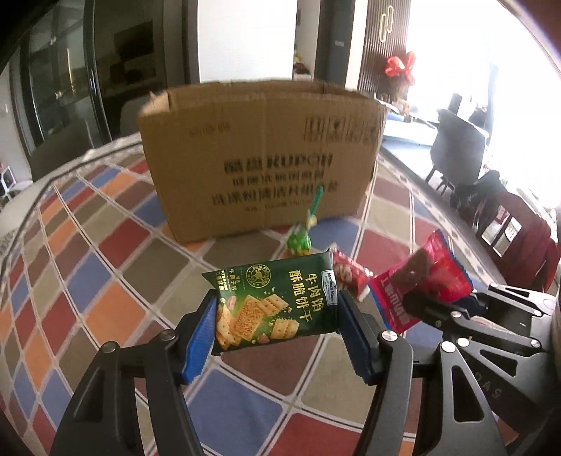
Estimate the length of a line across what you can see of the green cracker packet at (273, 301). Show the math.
Actual span: about 4.5 cm
Edge pixels: (266, 261), (280, 341)
Span in pixels = sqrt((280 - 266)^2 + (341 - 261)^2) = 81 px
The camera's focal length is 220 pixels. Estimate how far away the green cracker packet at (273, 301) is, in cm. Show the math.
Distance = focal length * actual span / span in pixels = 220 * 4.5 / 81 = 12.2 cm
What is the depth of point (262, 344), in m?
0.104
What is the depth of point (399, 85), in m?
1.809
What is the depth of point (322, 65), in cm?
251.2
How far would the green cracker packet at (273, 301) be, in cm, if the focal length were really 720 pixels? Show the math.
Distance = focal length * actual span / span in pixels = 720 * 4.5 / 81 = 40.0 cm
